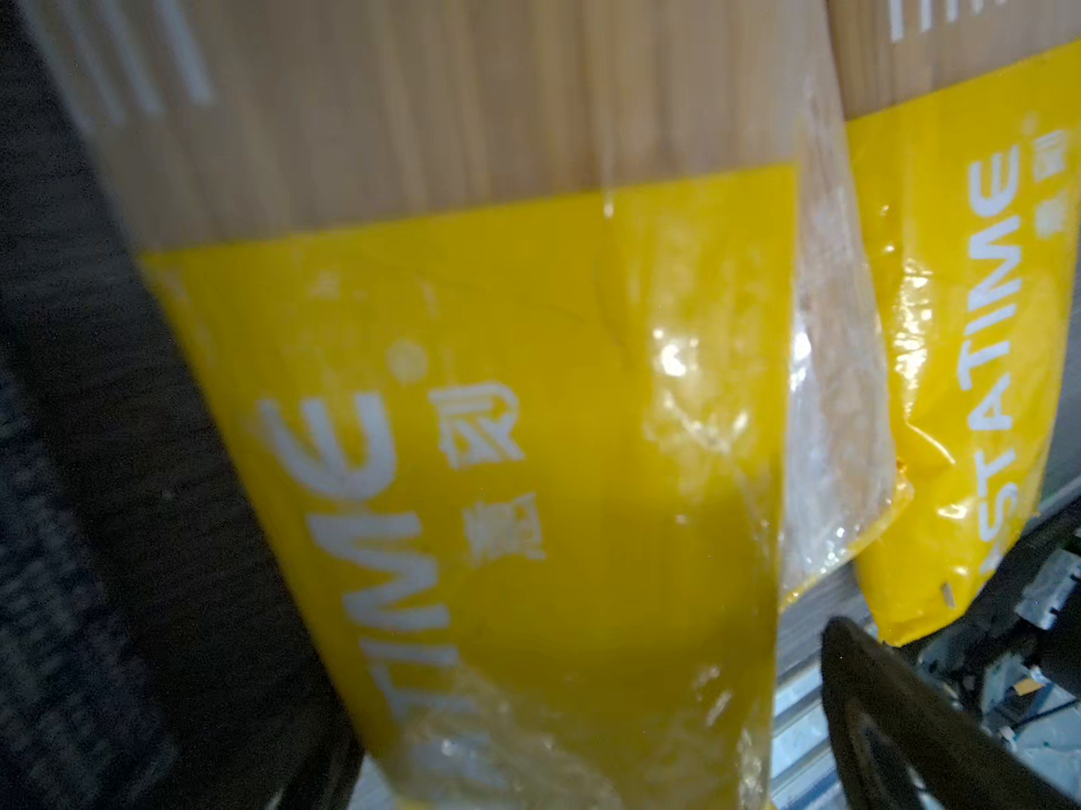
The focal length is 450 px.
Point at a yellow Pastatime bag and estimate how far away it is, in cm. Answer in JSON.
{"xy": [972, 158], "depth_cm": 9.3}
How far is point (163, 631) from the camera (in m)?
0.077
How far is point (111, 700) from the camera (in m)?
0.074
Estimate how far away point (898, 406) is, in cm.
10.8
